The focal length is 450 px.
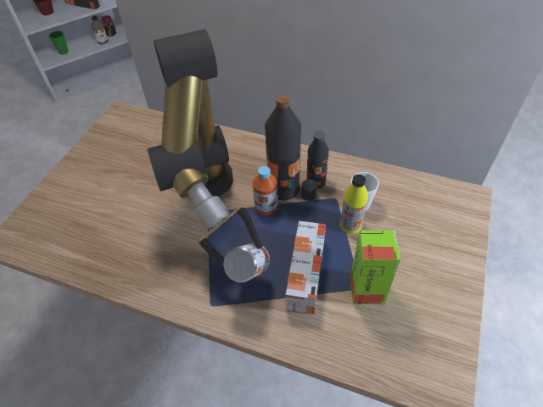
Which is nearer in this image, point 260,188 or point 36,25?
point 260,188

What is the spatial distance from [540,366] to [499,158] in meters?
1.07

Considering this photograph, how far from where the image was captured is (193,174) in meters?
0.99

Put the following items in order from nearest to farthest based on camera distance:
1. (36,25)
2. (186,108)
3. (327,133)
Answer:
(186,108), (327,133), (36,25)

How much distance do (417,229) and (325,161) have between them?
11.68 inches

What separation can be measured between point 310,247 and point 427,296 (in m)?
0.29

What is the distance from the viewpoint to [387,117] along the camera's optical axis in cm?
139.1

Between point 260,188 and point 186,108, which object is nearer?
point 186,108

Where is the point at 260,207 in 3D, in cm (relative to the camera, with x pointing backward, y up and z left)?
(-118.0, -1.0, 2.8)

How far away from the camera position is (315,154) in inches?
45.63

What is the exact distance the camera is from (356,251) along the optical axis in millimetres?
967

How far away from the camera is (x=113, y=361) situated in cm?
167.0

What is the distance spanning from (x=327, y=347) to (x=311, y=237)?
0.25 meters

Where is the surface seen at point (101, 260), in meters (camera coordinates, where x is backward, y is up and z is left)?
(-1.127, -0.144, 0.428)

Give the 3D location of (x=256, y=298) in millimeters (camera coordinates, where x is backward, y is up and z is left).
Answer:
(-1048, -221, 35)

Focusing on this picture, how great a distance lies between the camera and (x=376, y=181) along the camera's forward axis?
3.790ft

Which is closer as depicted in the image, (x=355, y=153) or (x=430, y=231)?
(x=430, y=231)

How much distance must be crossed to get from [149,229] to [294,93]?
2.098 ft

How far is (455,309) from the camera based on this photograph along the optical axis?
1015 millimetres

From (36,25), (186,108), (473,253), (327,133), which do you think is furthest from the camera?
(36,25)

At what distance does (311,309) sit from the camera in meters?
1.00

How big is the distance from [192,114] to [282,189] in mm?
341

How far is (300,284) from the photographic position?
3.231 ft
